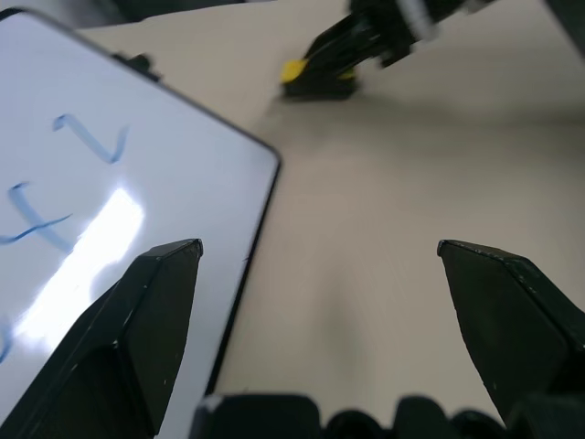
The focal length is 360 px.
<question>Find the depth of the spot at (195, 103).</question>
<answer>0.26 m</answer>
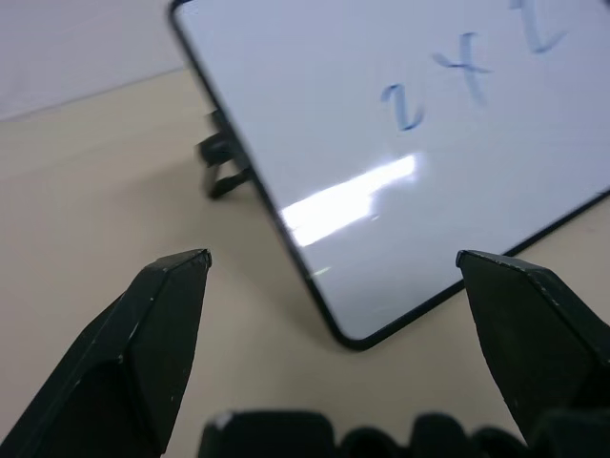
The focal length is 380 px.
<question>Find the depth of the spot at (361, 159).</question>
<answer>0.18 m</answer>
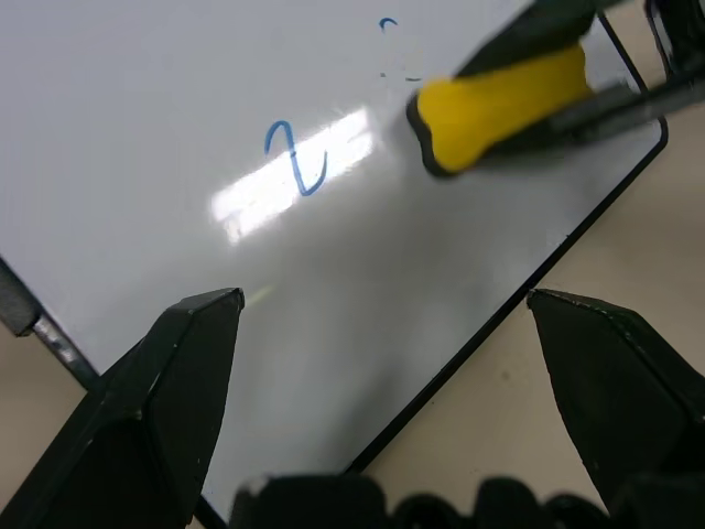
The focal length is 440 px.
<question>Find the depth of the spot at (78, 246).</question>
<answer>0.12 m</answer>
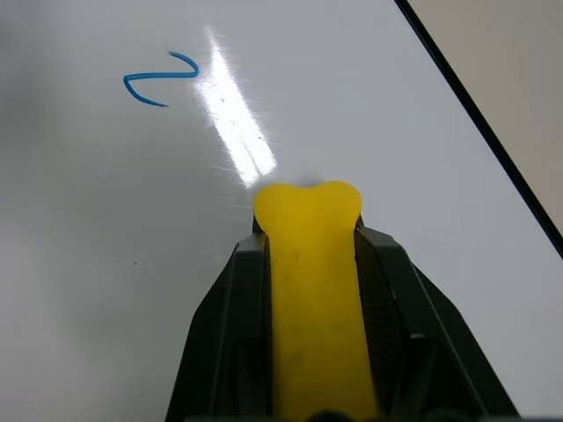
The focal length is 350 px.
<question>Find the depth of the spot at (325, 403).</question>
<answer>0.07 m</answer>
